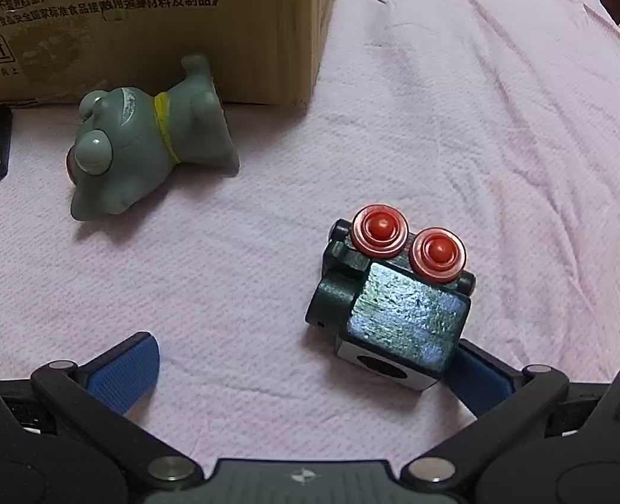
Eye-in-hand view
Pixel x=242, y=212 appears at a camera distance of 7.0 inches.
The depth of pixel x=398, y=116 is 8.1 inches.
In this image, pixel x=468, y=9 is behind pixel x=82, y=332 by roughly 4.1 inches.
